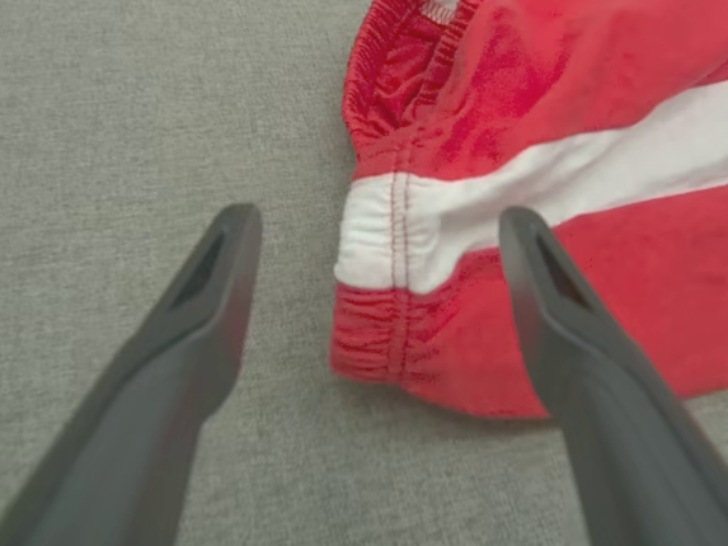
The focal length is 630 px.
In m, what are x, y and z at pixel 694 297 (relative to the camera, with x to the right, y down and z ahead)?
(0.095, 0.007, 0.176)

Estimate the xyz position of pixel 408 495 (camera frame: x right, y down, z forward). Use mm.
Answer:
(12, 55, 166)

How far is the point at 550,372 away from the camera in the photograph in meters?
0.08

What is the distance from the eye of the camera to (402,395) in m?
0.18

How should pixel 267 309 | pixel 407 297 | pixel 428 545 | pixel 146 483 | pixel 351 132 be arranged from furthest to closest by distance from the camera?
pixel 351 132 → pixel 267 309 → pixel 428 545 → pixel 407 297 → pixel 146 483

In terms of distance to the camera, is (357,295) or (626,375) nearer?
(626,375)

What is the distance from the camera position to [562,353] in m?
0.08

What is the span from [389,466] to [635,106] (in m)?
0.12

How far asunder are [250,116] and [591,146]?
122 mm

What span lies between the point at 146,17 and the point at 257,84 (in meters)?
0.06

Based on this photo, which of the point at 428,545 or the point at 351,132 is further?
the point at 351,132

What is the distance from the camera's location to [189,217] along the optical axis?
0.20 metres

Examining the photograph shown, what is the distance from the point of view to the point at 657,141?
0.571ft

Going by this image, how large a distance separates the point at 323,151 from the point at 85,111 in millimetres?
84

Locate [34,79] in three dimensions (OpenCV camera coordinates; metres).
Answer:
(-0.120, -0.070, 0.224)

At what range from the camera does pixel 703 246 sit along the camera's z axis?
0.580 ft

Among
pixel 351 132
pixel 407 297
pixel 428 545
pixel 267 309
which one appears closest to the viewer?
pixel 407 297

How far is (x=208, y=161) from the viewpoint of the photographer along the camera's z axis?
0.21 metres

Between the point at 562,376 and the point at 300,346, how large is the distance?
11.1 centimetres

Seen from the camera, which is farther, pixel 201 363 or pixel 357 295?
pixel 357 295

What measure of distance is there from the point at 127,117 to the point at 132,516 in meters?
0.18

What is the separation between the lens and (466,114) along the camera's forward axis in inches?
5.57

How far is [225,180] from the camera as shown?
20.6 cm
